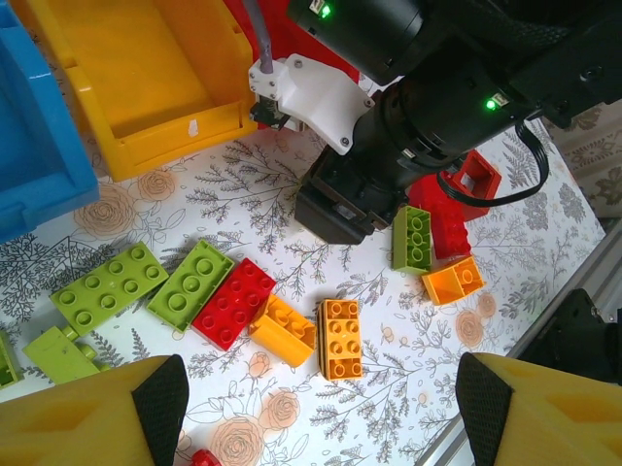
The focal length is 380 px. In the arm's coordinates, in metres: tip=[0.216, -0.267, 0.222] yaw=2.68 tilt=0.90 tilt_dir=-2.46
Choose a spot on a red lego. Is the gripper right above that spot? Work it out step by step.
Red lego: at (229, 311)
Where the gripper would land: (186, 369)
Gap right in the picture ≈ 0.023 m
Gap up in the picture ≈ 0.039 m
Picture right, in the arm's axes = (cos(yaw), sin(yaw)) = (cos(2.68), sin(2.68)) = (-0.895, 0.445)
Picture up, in the arm's axes = (-sin(yaw), cos(yaw)) = (-0.445, -0.895)
Move = gap right · picture right + gap up · picture up = 0.023 · (-0.895, 0.445) + 0.039 · (-0.445, -0.895) = (-0.038, -0.025) m
Target = tip + move = (0.216, -0.267) + (-0.038, -0.025) = (0.178, -0.292) m
Distance to move = √((-0.038)² + (-0.025)²) = 0.045 m
Lined up (within 0.02 m)? 0.045 ≥ 0.02, so no
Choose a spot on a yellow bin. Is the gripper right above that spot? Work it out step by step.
Yellow bin: at (156, 68)
Where the gripper would land: (186, 369)
Gap right in the picture ≈ -0.050 m
Gap up in the picture ≈ 0.238 m
Picture right, in the arm's axes = (cos(yaw), sin(yaw)) = (cos(2.68), sin(2.68)) = (-0.895, 0.445)
Picture up, in the arm's axes = (-sin(yaw), cos(yaw)) = (-0.445, -0.895)
Move = gap right · picture right + gap up · picture up = -0.050 · (-0.895, 0.445) + 0.238 · (-0.445, -0.895) = (-0.061, -0.235) m
Target = tip + move = (0.216, -0.267) + (-0.061, -0.235) = (0.155, -0.502) m
Distance to move = √((-0.061)² + (-0.235)²) = 0.243 m
Lined up (within 0.02 m)? 0.243 ≥ 0.02, so no
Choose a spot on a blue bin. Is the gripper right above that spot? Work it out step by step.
Blue bin: at (49, 180)
Where the gripper would land: (186, 369)
Gap right in the picture ≈ -0.095 m
Gap up in the picture ≈ 0.100 m
Picture right, in the arm's axes = (cos(yaw), sin(yaw)) = (cos(2.68), sin(2.68)) = (-0.895, 0.445)
Picture up, in the arm's axes = (-sin(yaw), cos(yaw)) = (-0.445, -0.895)
Move = gap right · picture right + gap up · picture up = -0.095 · (-0.895, 0.445) + 0.100 · (-0.445, -0.895) = (0.041, -0.132) m
Target = tip + move = (0.216, -0.267) + (0.041, -0.132) = (0.257, -0.399) m
Distance to move = √(0.041² + (-0.132)²) = 0.138 m
Lined up (within 0.02 m)? 0.138 ≥ 0.02, so no
